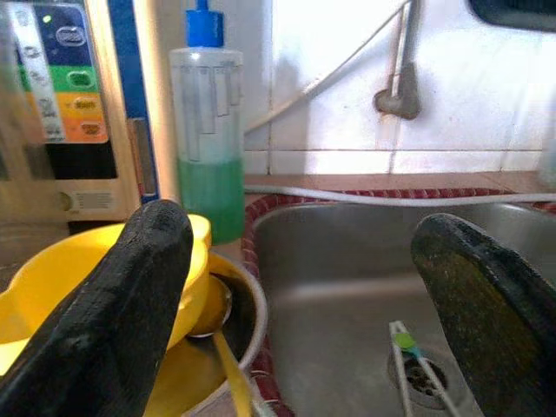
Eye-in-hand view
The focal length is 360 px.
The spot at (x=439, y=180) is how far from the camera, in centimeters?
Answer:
52.9
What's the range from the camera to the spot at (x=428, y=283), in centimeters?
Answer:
9.7
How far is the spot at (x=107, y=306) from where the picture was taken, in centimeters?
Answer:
6.0
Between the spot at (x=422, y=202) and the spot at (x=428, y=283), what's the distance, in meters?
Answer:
0.399
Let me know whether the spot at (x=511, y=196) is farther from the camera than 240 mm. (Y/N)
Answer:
Y.
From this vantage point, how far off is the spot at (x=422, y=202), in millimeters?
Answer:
467
